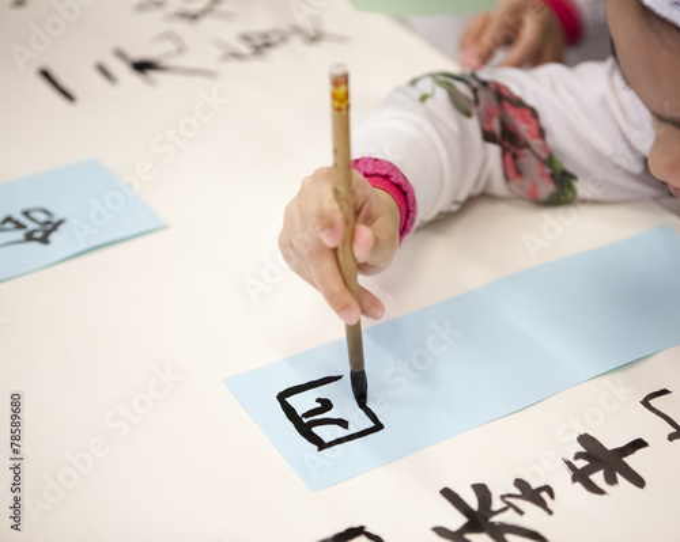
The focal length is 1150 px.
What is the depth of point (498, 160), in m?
0.934
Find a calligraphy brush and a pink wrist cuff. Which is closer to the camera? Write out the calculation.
Calligraphy brush: at (347, 213), depth: about 70.4 cm
Pink wrist cuff: at (392, 188), depth: about 84.3 cm
Comparison: 70.4 < 84.3
Closer to the camera: calligraphy brush
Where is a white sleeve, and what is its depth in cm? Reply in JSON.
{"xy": [516, 136], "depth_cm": 94.7}
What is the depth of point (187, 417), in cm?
74.6
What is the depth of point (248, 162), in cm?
97.8
